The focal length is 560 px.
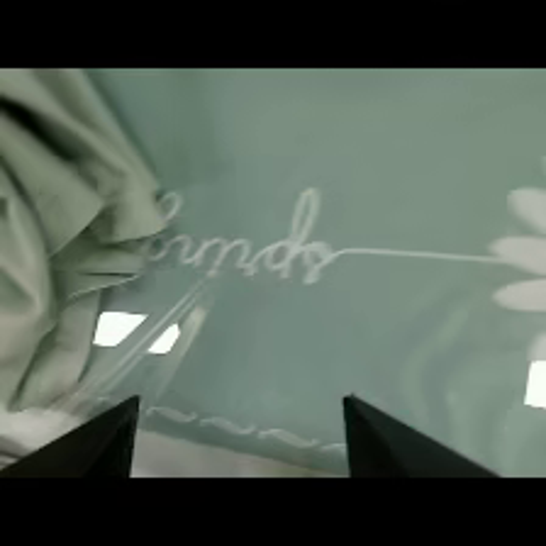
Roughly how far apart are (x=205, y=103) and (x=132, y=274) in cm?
9.9

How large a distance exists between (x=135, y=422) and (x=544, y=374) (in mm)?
174

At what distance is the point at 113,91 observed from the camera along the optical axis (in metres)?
0.25

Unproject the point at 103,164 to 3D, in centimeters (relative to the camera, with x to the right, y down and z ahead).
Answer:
(-6.3, -6.6, 26.6)

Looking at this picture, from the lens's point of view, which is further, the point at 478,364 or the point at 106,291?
the point at 106,291

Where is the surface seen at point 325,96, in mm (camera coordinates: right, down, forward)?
(35, -81, 219)

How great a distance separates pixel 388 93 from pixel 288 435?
0.596 feet

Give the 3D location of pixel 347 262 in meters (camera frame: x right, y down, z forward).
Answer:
(0.048, -0.019, 0.245)

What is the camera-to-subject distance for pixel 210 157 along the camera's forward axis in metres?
0.24

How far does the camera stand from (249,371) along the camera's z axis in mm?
294

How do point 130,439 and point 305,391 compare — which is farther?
point 305,391

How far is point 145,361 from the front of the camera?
1.037 ft

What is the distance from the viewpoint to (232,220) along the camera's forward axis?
255mm

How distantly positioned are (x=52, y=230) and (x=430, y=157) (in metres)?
0.18

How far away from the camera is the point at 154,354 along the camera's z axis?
12.25 inches

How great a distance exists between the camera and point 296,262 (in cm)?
25.4

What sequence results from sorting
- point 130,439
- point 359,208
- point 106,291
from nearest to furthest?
point 130,439
point 359,208
point 106,291

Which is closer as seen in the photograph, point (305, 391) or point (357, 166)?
point (357, 166)

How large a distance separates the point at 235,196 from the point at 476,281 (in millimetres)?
108

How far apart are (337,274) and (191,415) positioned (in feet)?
0.42

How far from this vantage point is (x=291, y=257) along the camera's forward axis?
253 mm

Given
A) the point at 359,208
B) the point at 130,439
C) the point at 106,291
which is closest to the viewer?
the point at 130,439

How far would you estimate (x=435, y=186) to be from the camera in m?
0.22
